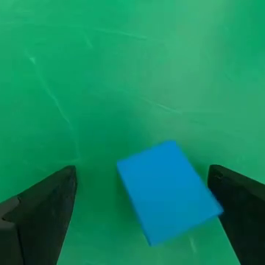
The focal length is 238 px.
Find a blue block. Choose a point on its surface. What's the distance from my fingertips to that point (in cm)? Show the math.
Where the fingertips would meet: pixel (141, 173), depth ≈ 10.9 cm
Blue block: pixel (168, 191), depth ≈ 9.2 cm
Ahead = object depth - fingertip depth = 9.2 - 10.9 = -1.7 cm
Right of the fingertips ≈ 0.9 cm
Down from the fingertips ≈ 0.4 cm
Total distance = √(ahead² + right² + down²) = √((-1.7)² + 0.9² + 0.4²) = 2.0 cm
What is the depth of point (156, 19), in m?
0.114
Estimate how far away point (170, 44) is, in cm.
11.3
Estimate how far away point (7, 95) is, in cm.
11.0
